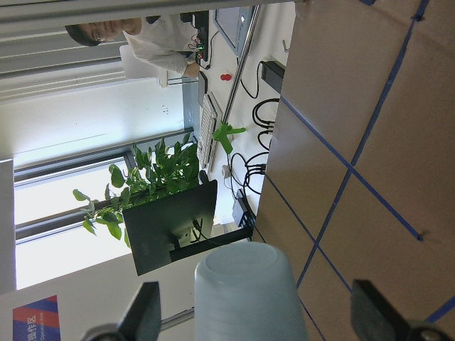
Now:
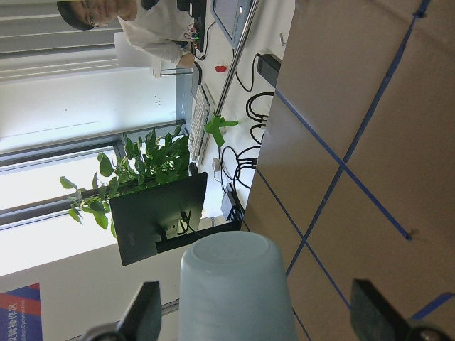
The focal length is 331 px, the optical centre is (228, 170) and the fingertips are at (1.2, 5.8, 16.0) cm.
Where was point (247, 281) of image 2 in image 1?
[258, 290]
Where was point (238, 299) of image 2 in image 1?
[249, 308]
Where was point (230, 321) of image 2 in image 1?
[243, 328]
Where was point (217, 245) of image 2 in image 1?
[228, 256]
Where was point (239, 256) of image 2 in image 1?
[249, 266]
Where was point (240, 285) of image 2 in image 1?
[251, 294]
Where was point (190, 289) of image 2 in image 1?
[204, 299]
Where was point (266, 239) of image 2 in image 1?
[275, 249]
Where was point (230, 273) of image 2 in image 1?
[241, 283]
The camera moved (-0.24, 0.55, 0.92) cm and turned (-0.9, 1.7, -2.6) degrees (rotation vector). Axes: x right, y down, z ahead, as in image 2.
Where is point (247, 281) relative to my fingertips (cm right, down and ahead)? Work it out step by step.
Same point in image 1: (258, 290)
Lens distortion: small
Corrected for the turn = (258, 290) rotated by (0.9, -1.7, 2.6) degrees = (243, 285)
Parallax in x = 243 - 247 = -4 px, too small to triangulate
Estimated depth: about 16.5 cm
Right of the camera = (x - centre x) * depth / focal length = (247 - 228) * 16.5 / 331 = 0.9 cm
Down from the camera = (y - centre y) * depth / focal length = (281 - 170) * 16.5 / 331 = 5.5 cm
Offset = (right, down, depth) - fingertips = (0.9, 5.5, 16.5) - (1.2, 5.8, 16.0) = (-0.3, -0.3, 0.5) cm
Would closing now pinch that exact spot? maybe
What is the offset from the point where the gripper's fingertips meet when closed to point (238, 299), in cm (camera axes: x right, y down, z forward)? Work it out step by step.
Same point in image 1: (249, 308)
Lens distortion: small
Corrected for the turn = (249, 308) rotated by (0.9, -1.7, 2.6) degrees = (233, 302)
Parallax in x = 233 - 238 = -5 px, too small to triangulate
Estimated depth: about 16.3 cm
Right of the camera = (x - centre x) * depth / focal length = (238 - 228) * 16.3 / 331 = 0.5 cm
Down from the camera = (y - centre y) * depth / focal length = (299 - 170) * 16.3 / 331 = 6.4 cm
Offset = (right, down, depth) - fingertips = (0.5, 6.4, 16.3) - (1.2, 5.8, 16.0) = (-0.7, 0.6, 0.3) cm
Would closing now pinch that exact spot? yes
